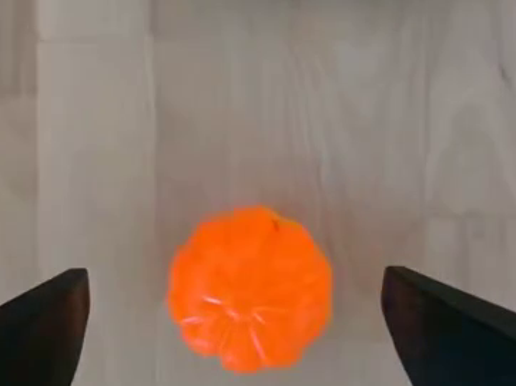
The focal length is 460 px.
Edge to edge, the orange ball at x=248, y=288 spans 4.9 centimetres.
